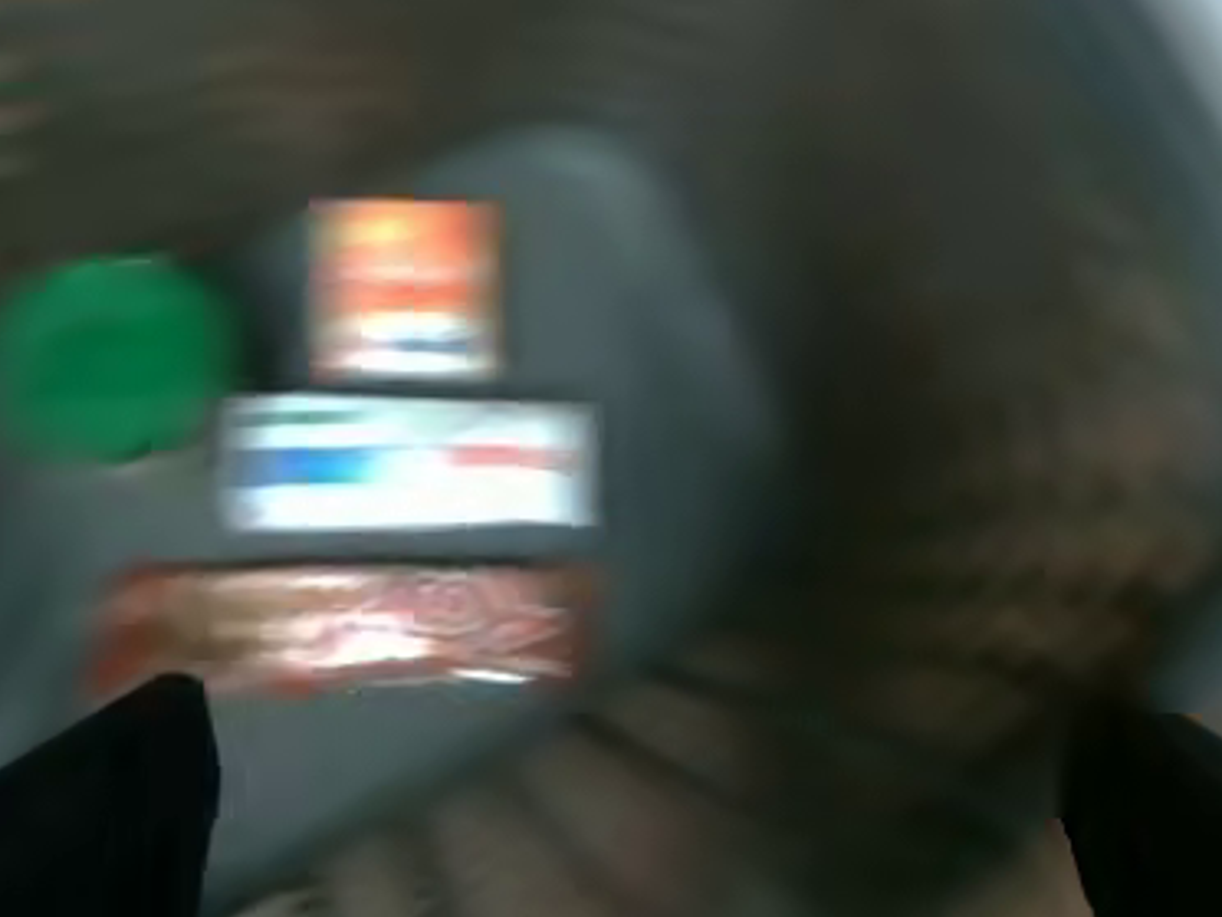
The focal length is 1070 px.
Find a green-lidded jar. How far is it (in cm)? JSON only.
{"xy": [103, 376], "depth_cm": 39.3}
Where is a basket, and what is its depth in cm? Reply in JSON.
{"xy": [21, 27], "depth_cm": 28.1}
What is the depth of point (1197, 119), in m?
0.274
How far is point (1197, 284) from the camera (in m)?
0.277
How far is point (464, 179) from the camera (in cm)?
47.6
